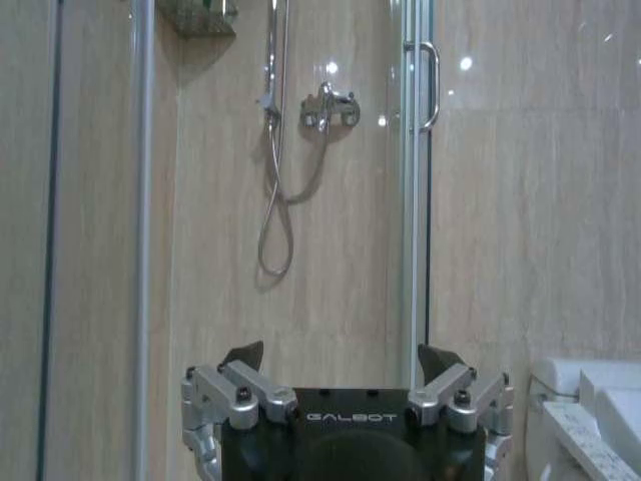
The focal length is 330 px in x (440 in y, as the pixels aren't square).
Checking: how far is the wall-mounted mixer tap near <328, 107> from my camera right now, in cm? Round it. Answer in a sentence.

The wall-mounted mixer tap near <328, 107> appears at a camera distance of 106 centimetres.

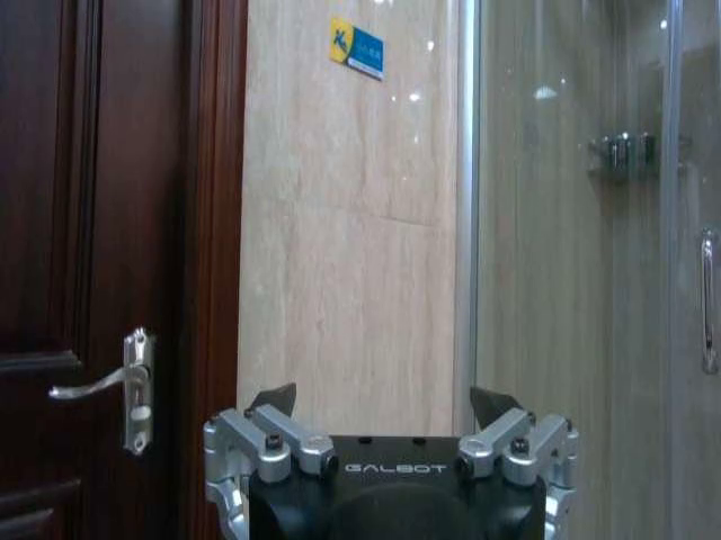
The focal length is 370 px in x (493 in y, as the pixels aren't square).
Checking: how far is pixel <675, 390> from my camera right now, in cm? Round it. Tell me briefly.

Pixel <675, 390> appears at a camera distance of 53 centimetres.

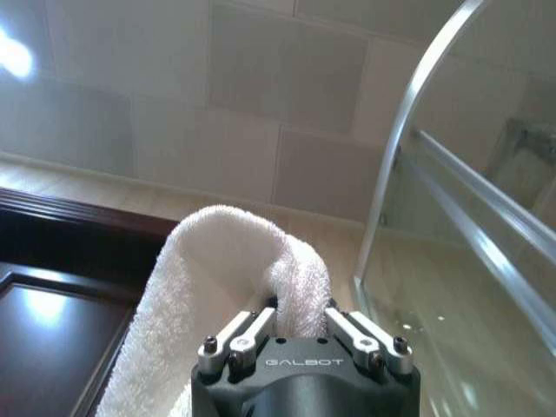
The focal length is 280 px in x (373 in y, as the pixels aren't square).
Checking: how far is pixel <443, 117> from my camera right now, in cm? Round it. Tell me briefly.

Pixel <443, 117> appears at a camera distance of 109 centimetres.

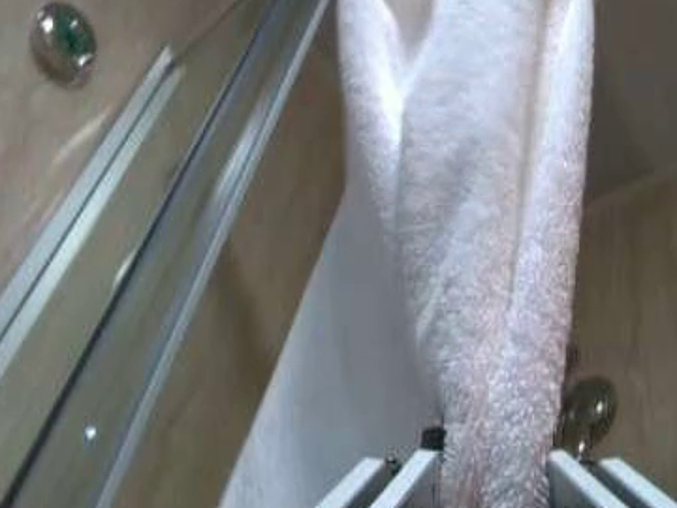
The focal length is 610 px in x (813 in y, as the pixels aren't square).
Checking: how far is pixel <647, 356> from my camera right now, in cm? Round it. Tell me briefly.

Pixel <647, 356> appears at a camera distance of 105 centimetres.

